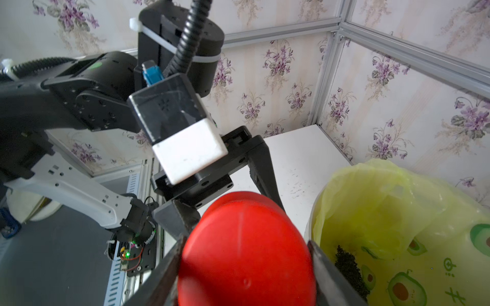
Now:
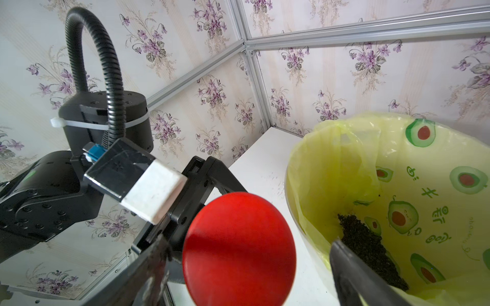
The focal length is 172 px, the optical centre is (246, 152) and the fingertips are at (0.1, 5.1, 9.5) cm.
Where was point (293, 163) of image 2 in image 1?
[333, 186]
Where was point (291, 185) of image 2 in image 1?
[322, 206]
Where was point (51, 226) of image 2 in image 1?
[100, 121]
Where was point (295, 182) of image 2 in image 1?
[326, 205]
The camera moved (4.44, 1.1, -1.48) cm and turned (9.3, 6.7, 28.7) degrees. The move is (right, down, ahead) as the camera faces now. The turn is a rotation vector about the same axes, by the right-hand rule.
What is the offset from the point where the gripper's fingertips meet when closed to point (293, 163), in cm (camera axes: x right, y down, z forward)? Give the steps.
In image 1: (333, 186)
Lens distortion: small
Corrected for the turn = (333, 186) rotated by (-9.3, -6.7, -28.7) degrees = (323, 172)
Disparity in x = 323 - 293 = 30 px
Pixels from centre = 323 - 246 = 77 px
Depth = (focal length * move right - pixels from centre * move ahead) / disparity = (172 * 4.44 - 77 * (-1.48)) / 30 = (763.68 - (-113.96)) / 30 = 877.64 / 30 = 29.3 cm
Right of the camera = (x - centre x) * depth / focal length = (293 - 246) * 29.3 / 172 = 8.0 cm
Down from the camera = (y - centre y) * depth / focal length = (163 - 152) * 29.3 / 172 = 1.9 cm
Offset = (right, down, depth) - fingertips = (8.0, 1.9, 29.3) - (0.1, 5.1, 9.5) = (7.9, -3.2, 19.8) cm
Between the fingers? no
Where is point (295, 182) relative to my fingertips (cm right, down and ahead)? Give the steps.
In image 1: (326, 205)
Lens distortion: small
Corrected for the turn = (326, 205) rotated by (-9.3, -6.7, -28.7) degrees = (328, 191)
Disparity in x = 328 - 295 = 33 px
Pixels from centre = 328 - 246 = 82 px
Depth = (focal length * move right - pixels from centre * move ahead) / disparity = (172 * 4.44 - 82 * (-1.48)) / 33 = (763.68 - (-121.36)) / 33 = 885.04 / 33 = 26.8 cm
Right of the camera ~ 7.7 cm
Down from the camera ~ 4.5 cm
Offset = (right, down, depth) - fingertips = (7.7, 4.5, 26.8) - (0.1, 5.1, 9.5) = (7.6, -0.6, 17.3) cm
Between the fingers? no
